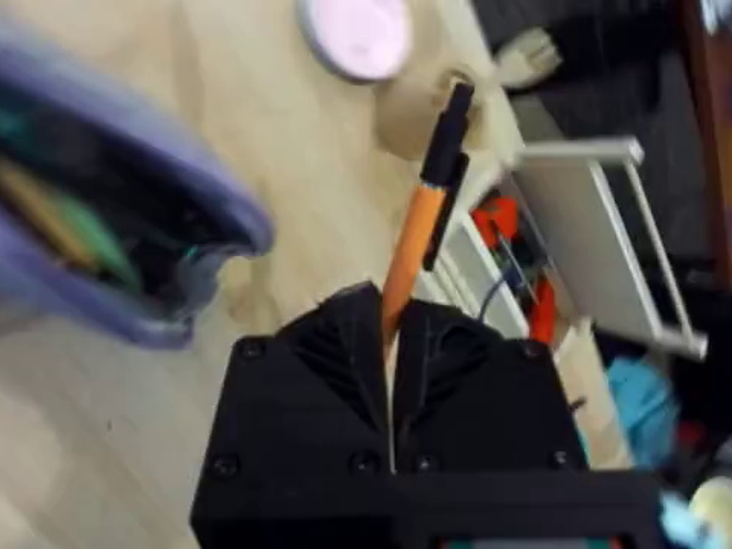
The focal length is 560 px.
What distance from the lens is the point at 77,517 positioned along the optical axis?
29.0 cm

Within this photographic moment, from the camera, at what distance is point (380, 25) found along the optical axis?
0.385 m

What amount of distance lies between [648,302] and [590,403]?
21.8cm

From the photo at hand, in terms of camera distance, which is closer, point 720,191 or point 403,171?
point 403,171

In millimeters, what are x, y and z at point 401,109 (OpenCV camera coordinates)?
(24, -112, 373)

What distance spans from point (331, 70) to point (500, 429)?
0.307 meters

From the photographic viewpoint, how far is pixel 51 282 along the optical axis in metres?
0.196

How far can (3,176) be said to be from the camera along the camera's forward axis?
23.8cm

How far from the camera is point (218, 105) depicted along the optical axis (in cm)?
32.6

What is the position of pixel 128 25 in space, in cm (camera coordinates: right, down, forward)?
(-12.4, -13.1, 29.5)

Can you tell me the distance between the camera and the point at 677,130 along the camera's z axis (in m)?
2.620

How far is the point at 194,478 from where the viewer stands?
327 mm

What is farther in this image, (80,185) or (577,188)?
(577,188)

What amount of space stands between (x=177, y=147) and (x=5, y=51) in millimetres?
59

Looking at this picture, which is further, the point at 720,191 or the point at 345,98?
the point at 720,191

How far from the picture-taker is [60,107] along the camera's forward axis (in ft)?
0.638

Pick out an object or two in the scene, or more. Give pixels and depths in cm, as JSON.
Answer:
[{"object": "orange pen", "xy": [421, 215], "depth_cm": 17.6}]

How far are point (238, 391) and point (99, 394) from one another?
189 mm
